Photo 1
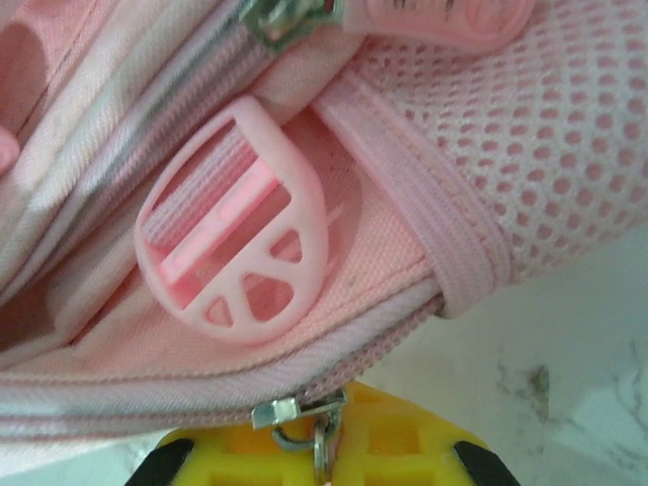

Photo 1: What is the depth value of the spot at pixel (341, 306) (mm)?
Roughly 62 mm from the viewpoint.

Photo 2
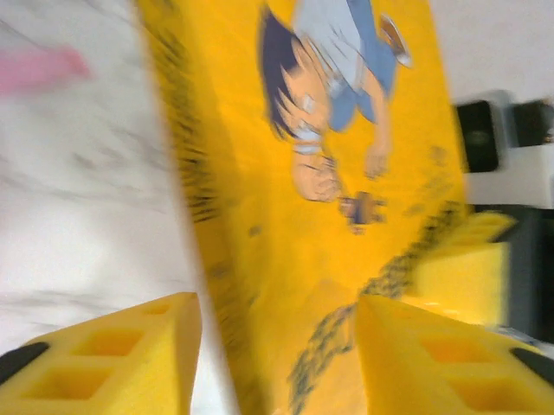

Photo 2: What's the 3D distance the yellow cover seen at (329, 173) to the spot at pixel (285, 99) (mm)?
My estimate is 29 mm.

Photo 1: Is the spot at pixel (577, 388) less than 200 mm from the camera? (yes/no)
Yes

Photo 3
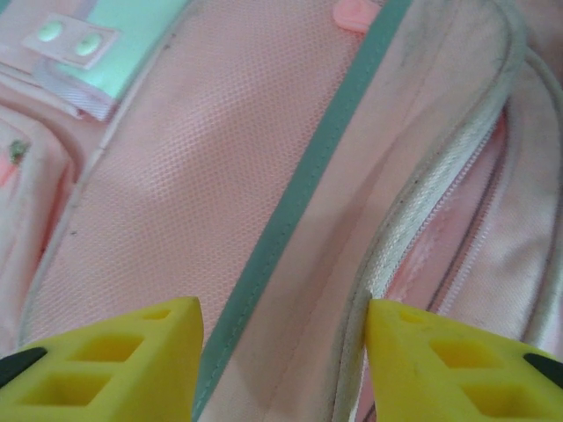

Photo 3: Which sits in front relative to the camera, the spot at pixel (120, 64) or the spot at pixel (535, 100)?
Should be the spot at pixel (535, 100).

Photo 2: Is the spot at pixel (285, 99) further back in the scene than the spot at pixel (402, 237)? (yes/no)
No

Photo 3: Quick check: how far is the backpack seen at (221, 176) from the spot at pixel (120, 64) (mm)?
Approximately 79 mm.

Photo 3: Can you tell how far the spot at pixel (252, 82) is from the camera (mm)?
Its depth is about 132 mm.

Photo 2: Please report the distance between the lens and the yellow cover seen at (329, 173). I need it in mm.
Somewhere near 116 mm.

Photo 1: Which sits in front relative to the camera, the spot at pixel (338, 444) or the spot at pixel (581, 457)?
Looks like the spot at pixel (338, 444).

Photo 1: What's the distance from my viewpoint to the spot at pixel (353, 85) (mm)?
68 mm.

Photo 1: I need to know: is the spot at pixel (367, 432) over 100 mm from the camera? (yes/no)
No

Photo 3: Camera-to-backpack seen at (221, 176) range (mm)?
The depth is 129 mm.

